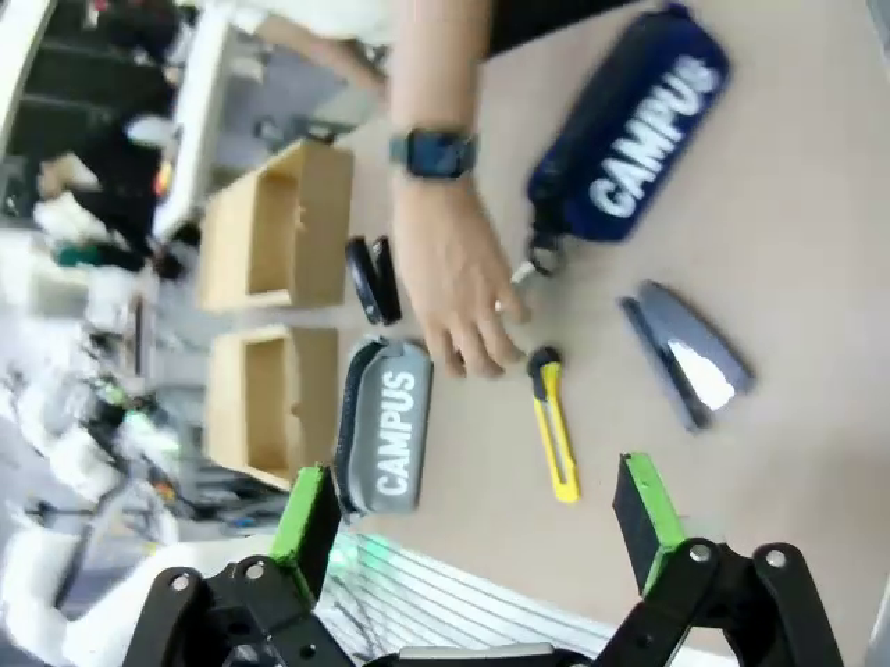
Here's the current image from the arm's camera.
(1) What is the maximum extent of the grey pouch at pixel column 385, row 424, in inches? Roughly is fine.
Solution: About 8 in, I think.
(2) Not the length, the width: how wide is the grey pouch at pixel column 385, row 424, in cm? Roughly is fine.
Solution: Maybe 10 cm.
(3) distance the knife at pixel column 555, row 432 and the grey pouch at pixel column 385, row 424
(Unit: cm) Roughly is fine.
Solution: I'd say 21 cm.
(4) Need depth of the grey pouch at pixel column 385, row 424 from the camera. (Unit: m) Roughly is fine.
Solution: The grey pouch at pixel column 385, row 424 sits about 0.59 m away.
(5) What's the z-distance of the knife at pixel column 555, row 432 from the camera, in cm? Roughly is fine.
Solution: Approximately 46 cm.
